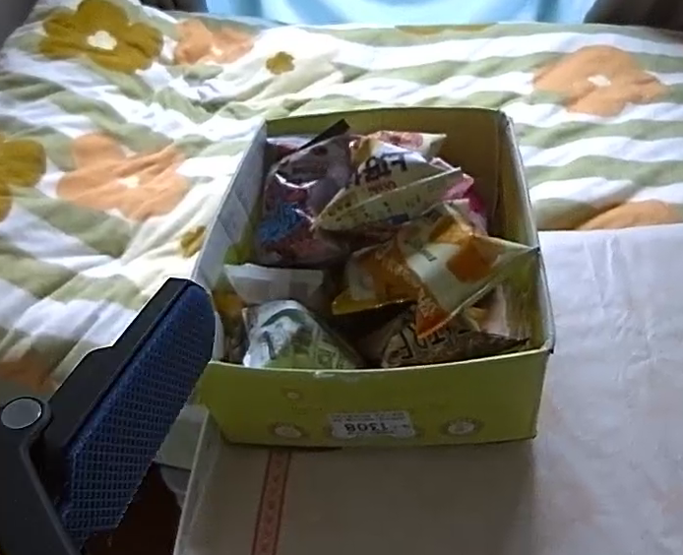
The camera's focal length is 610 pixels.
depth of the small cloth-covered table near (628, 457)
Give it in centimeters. Approximately 42.7 centimeters
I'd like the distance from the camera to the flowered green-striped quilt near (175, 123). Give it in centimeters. Approximately 123.4 centimeters
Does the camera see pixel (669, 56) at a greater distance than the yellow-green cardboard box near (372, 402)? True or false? True
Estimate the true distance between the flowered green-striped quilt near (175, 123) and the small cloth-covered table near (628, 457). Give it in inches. Approximately 43.0 inches
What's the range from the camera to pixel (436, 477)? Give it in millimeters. Approximately 454 millimeters
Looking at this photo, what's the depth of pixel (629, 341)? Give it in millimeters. Approximately 503 millimeters
